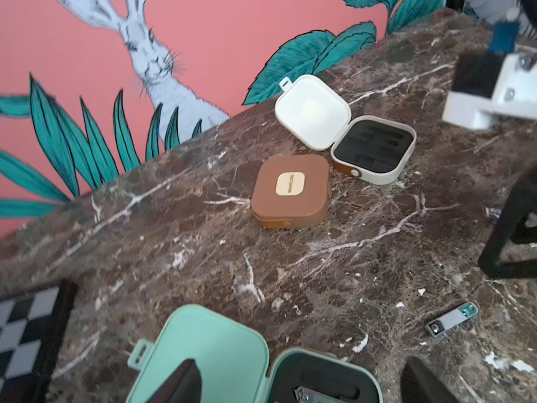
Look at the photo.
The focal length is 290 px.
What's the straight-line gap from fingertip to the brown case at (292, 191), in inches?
The brown case at (292, 191) is 12.5 inches away.
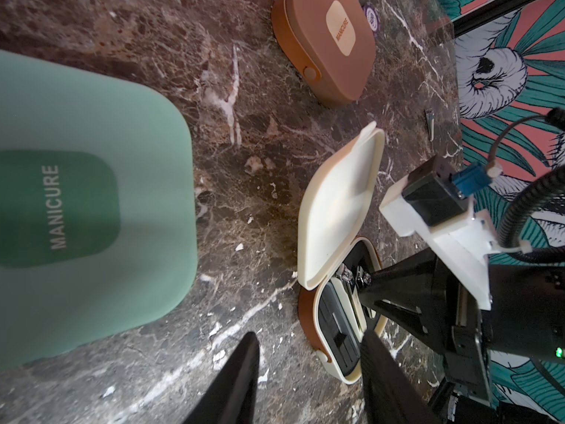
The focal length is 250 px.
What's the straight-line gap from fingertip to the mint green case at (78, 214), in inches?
The mint green case at (78, 214) is 4.1 inches away.
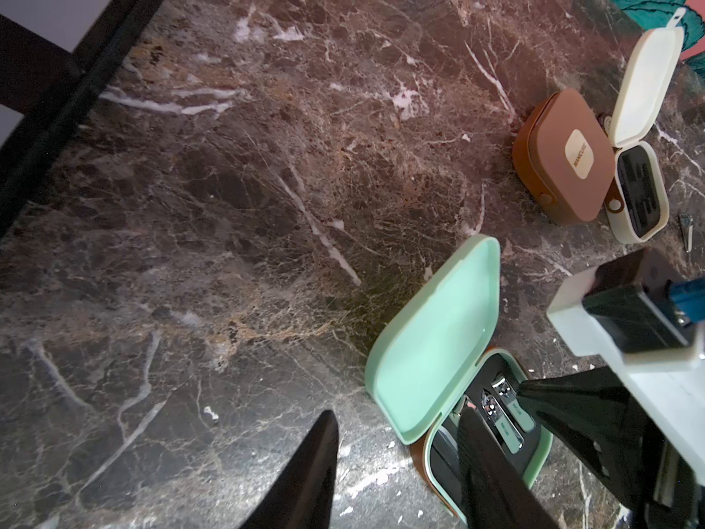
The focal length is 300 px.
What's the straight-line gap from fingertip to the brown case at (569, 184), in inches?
The brown case at (569, 184) is 10.8 inches away.
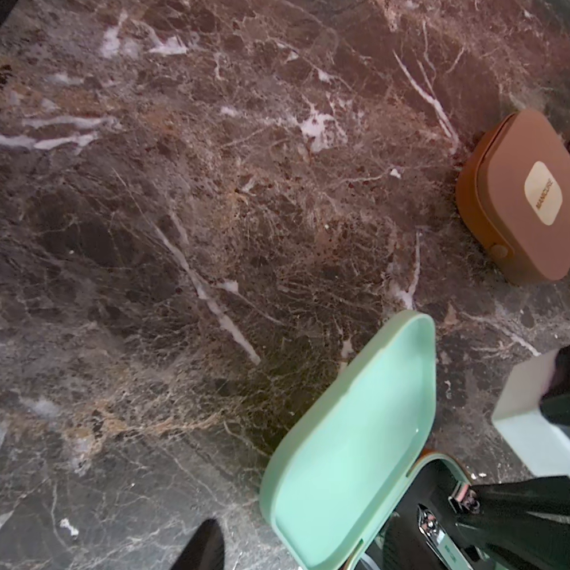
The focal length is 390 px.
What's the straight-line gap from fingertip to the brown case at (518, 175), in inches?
The brown case at (518, 175) is 11.4 inches away.
